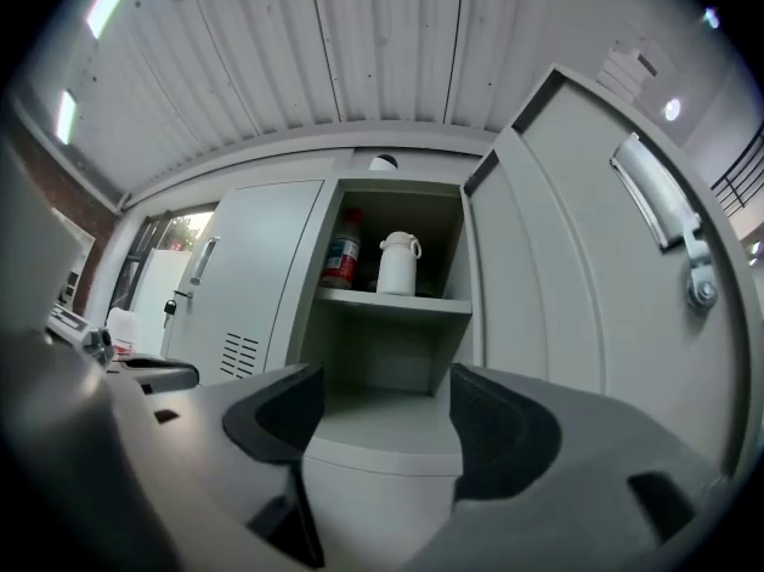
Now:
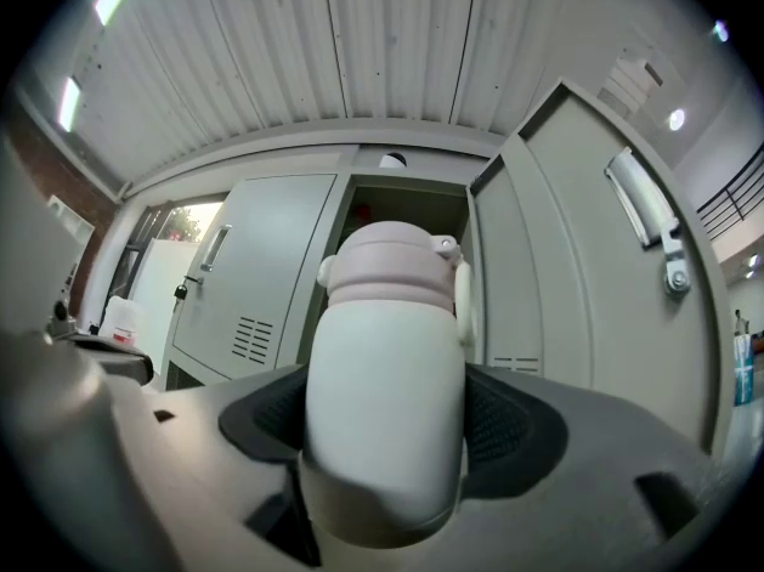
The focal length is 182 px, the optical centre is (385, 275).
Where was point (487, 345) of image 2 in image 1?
[486, 355]
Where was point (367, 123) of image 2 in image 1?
[361, 126]
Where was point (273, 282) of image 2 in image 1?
[260, 294]
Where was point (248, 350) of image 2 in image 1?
[235, 367]
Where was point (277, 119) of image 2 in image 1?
[271, 126]
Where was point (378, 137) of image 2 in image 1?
[372, 140]
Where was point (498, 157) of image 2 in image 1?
[492, 153]
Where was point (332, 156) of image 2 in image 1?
[326, 160]
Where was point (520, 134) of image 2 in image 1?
[514, 126]
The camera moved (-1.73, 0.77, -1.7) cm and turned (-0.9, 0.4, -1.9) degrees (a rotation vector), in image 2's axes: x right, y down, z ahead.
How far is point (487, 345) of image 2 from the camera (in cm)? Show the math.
Same point in image 1: (486, 355)
Lens distortion: too large to triangulate
Depth ~ 22.5 cm
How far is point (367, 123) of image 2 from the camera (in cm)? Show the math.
Same point in image 1: (361, 126)
Lens distortion: too large to triangulate
Depth ~ 103.3 cm
